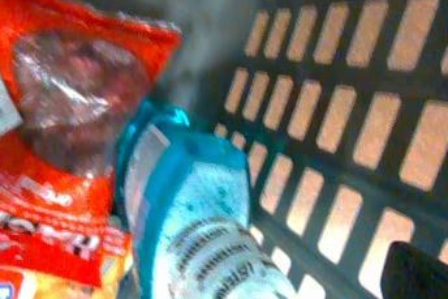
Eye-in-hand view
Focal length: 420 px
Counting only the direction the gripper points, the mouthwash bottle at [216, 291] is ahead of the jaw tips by 7 mm.
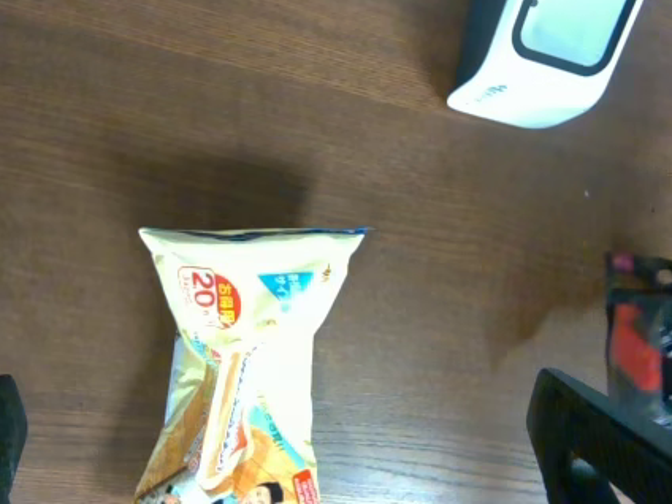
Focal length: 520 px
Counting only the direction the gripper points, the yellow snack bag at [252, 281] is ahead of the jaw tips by 170 mm.
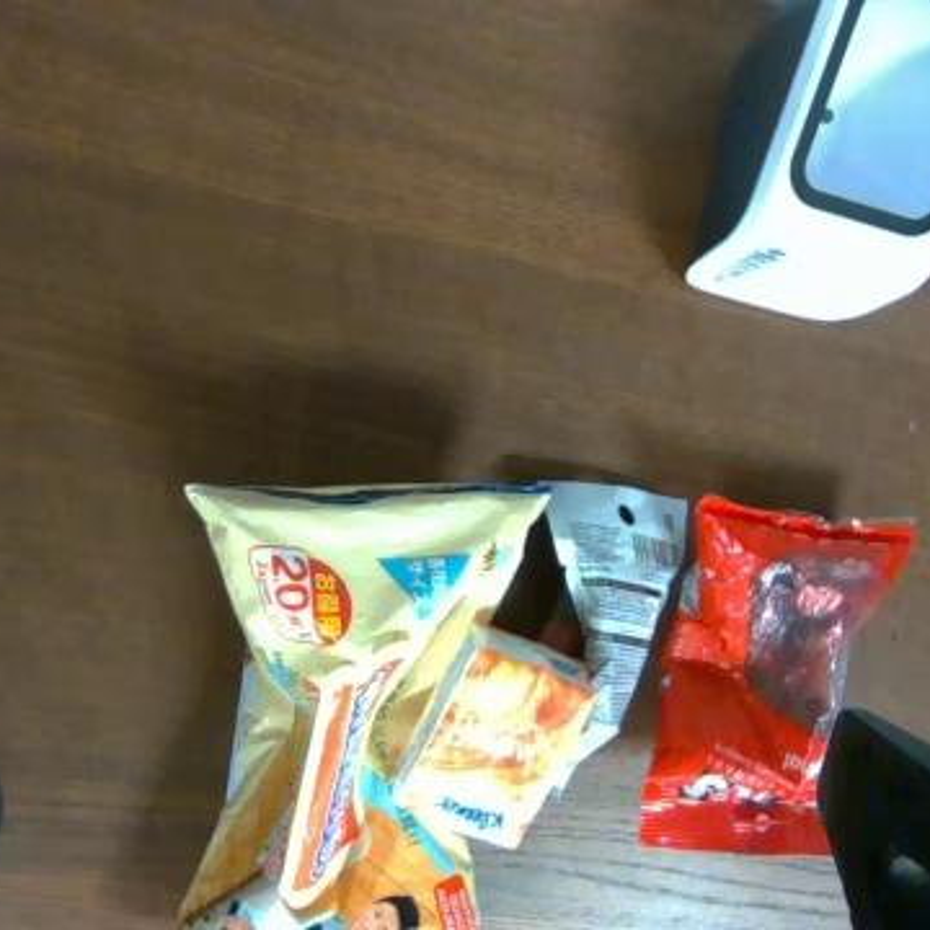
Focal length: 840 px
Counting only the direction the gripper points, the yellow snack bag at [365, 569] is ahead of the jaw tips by 170 mm.
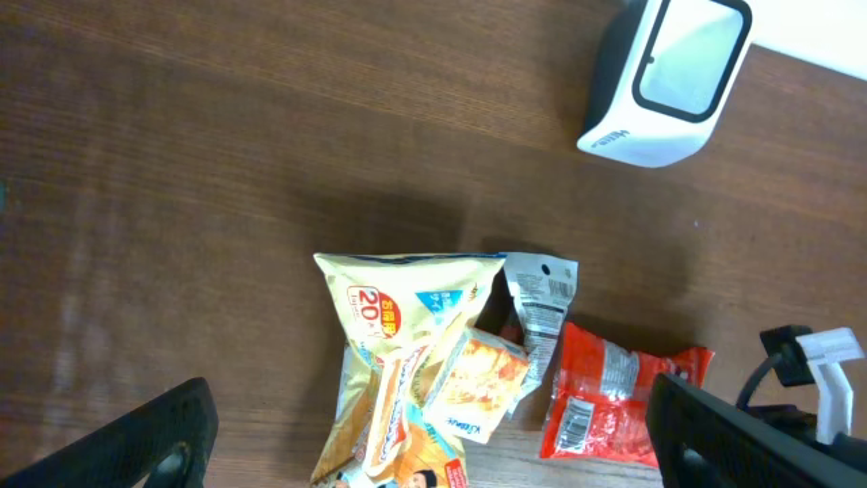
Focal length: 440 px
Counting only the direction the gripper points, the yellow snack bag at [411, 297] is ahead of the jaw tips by 171 mm.
